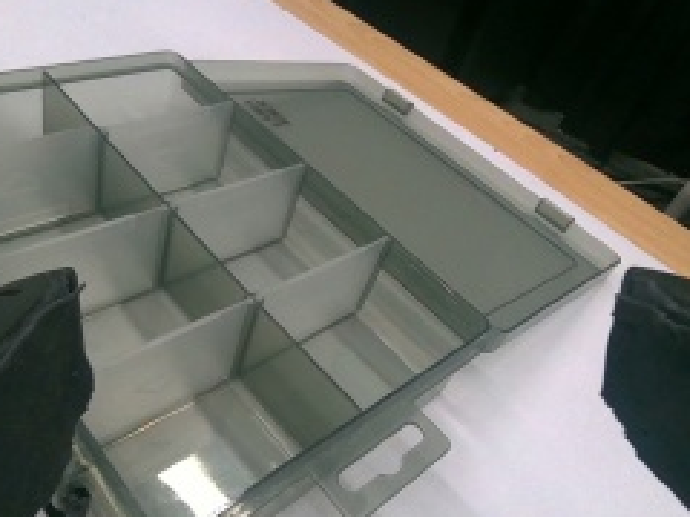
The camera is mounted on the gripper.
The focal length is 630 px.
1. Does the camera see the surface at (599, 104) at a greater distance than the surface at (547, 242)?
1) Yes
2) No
1) Yes
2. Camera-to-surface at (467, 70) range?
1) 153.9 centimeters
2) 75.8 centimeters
1) 153.9 centimeters
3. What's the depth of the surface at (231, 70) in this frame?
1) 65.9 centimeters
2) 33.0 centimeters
2) 33.0 centimeters
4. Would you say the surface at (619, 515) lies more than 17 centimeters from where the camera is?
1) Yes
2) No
1) Yes
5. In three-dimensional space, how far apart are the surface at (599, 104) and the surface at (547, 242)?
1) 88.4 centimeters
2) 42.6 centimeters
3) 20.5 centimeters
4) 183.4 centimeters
4) 183.4 centimeters
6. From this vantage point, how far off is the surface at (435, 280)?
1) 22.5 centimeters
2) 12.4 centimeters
1) 22.5 centimeters
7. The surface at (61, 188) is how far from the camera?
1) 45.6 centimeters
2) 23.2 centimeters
2) 23.2 centimeters
